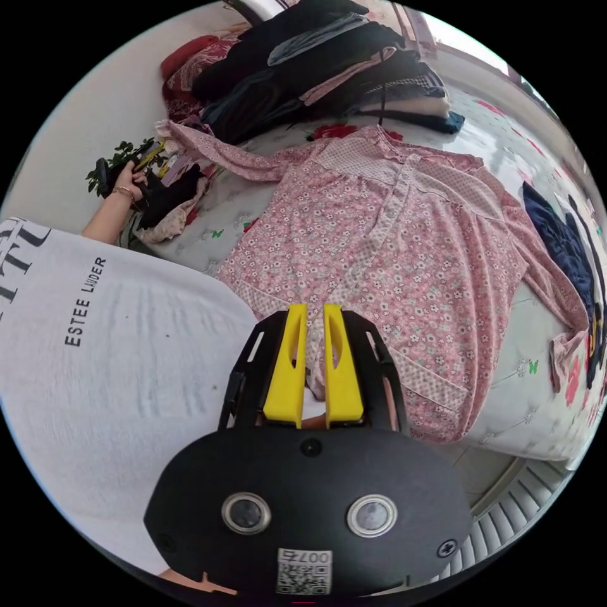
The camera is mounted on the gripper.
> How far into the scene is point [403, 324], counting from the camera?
22.7 centimeters
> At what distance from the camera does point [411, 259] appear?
23.9 centimeters
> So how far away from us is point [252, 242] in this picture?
33.9 centimeters
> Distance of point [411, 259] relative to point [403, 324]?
10.2 centimeters
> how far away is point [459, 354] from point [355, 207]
29.9 centimeters
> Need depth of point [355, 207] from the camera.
28.7 centimeters
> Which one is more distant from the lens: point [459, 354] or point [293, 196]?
point [293, 196]
